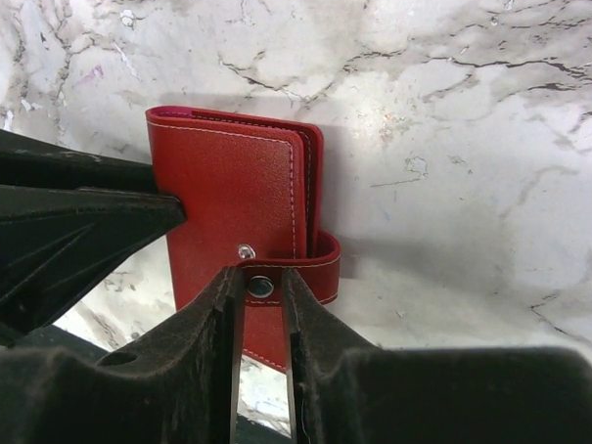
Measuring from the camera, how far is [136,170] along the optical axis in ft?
0.585

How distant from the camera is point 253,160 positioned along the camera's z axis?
148mm

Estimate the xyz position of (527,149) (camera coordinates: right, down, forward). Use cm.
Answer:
(6.5, -2.1, 12.2)

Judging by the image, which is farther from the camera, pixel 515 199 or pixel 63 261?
pixel 63 261

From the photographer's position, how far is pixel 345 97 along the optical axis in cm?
14.1

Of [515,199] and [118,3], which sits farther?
[118,3]

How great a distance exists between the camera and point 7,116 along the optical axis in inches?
9.49

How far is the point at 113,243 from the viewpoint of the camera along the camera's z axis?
6.61 inches

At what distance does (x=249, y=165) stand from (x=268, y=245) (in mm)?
31

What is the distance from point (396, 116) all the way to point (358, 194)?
0.031 metres

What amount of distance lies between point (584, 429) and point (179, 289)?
18.6 centimetres

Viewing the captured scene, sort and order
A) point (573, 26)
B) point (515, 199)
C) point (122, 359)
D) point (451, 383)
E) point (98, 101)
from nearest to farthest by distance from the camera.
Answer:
1. point (451, 383)
2. point (122, 359)
3. point (573, 26)
4. point (515, 199)
5. point (98, 101)

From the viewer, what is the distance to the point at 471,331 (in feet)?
0.506

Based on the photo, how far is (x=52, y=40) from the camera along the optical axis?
7.74 inches

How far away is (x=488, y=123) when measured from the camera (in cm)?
12.4

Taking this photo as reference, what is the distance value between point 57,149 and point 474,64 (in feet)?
0.497

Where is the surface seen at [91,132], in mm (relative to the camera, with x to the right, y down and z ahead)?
(-104, -45, 210)

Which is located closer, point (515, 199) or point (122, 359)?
point (122, 359)

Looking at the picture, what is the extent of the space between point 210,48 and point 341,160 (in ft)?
0.214

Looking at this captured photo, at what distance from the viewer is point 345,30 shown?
132 millimetres

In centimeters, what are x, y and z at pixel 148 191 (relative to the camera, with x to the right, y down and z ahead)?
(-6.5, -1.4, 18.5)

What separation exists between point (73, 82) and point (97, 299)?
0.145m

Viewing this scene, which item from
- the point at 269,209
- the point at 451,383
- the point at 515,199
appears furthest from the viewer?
the point at 269,209
